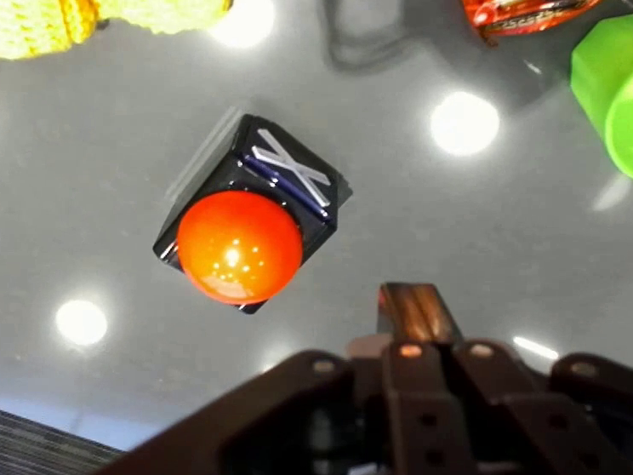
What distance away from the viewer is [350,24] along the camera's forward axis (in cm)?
44.6

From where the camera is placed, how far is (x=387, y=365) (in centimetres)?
12.3

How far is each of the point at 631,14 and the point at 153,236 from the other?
0.40 metres

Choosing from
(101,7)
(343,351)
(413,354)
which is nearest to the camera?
(413,354)

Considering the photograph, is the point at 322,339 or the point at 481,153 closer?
the point at 481,153

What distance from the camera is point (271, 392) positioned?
0.360 ft

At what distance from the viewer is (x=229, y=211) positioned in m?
0.42

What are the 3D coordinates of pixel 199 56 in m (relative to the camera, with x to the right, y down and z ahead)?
(-0.086, -0.132, 0.462)

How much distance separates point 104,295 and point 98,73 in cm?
21.1

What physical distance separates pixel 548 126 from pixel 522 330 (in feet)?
0.64

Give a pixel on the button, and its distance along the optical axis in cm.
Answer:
(241, 247), 41.3 cm

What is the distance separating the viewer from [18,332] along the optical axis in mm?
607

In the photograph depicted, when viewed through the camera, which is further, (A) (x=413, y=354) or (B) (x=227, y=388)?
(B) (x=227, y=388)

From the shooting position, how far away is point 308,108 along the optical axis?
47.9 cm

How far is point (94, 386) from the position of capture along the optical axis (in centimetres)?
63.9

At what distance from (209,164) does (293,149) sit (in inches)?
2.86

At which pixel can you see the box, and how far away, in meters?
[293, 168], 0.454 meters

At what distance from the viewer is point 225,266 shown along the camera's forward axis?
1.367ft

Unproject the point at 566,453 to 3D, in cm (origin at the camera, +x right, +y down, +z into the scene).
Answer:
(3.6, 3.1, 9.0)
